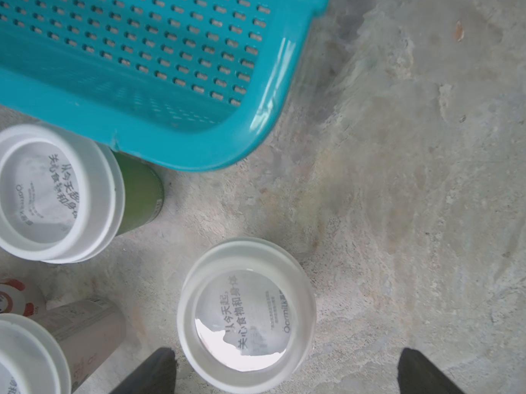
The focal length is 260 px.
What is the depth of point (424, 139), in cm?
18.3
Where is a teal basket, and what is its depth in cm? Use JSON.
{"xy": [153, 61], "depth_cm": 19.6}
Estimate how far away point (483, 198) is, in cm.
18.2
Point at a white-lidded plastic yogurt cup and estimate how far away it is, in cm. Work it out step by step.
Position in the image: (248, 315)
Endpoints: (179, 303), (314, 329)
Size in the image = √((314 - 179)² + (329 - 303)²) = 137 px
True size ≈ 7.9 cm
Distance = focal length · true size / size in the image = 260 · 7.9 / 137 = 15.0 cm
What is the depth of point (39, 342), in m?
0.15
